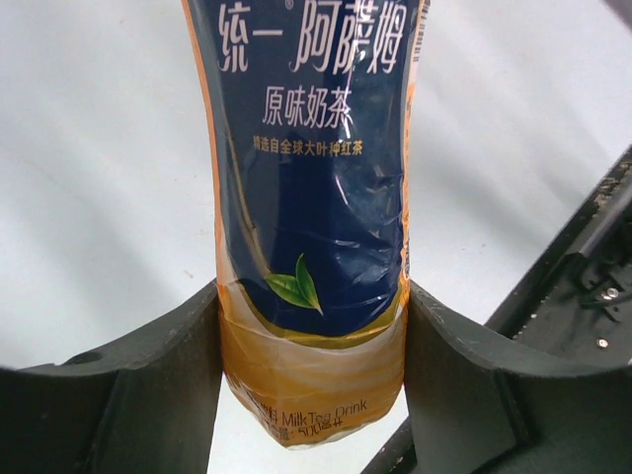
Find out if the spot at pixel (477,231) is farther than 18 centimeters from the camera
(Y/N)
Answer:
Y
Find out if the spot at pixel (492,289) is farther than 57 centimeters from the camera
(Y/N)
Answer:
N
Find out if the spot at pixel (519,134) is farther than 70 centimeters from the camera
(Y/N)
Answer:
N
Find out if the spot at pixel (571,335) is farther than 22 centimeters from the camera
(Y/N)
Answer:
Y
